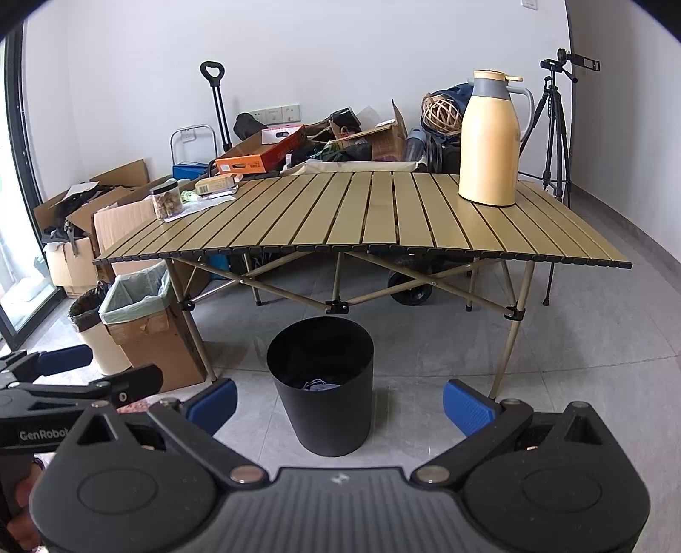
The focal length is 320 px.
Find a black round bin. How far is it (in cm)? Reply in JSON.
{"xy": [328, 421], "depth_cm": 61.2}
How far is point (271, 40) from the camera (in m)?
1.092
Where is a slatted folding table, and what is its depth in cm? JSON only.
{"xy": [361, 221], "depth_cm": 58.3}
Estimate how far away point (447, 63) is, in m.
1.080
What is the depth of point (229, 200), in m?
0.816
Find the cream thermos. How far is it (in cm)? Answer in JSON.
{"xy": [489, 144], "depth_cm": 55.9}
